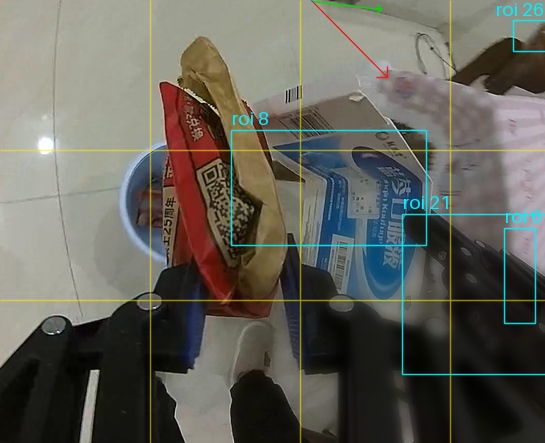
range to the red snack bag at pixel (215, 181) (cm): 11.0
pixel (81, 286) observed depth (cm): 71.6
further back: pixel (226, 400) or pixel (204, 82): pixel (226, 400)
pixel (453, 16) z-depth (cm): 125.2
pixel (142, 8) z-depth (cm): 76.2
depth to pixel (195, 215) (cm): 10.7
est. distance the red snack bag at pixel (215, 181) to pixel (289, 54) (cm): 104.0
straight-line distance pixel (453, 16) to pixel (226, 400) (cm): 200.4
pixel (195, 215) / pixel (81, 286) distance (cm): 78.7
